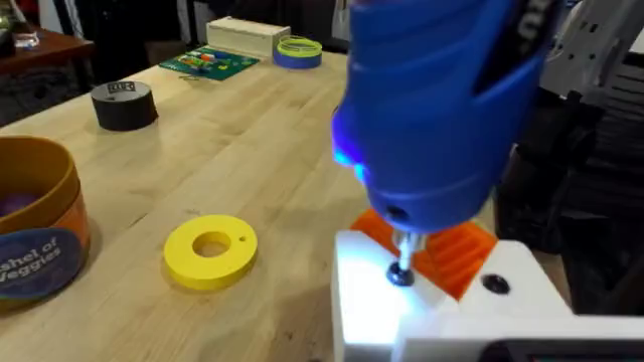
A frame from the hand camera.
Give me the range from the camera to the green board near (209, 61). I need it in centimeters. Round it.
85 cm
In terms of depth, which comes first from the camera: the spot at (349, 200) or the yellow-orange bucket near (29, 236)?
the yellow-orange bucket near (29, 236)
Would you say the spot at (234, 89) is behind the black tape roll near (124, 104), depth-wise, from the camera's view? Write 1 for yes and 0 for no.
1
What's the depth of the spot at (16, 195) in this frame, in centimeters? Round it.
37 cm
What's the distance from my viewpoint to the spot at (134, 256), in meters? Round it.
0.37 m
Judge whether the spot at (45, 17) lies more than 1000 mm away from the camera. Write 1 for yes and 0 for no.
1
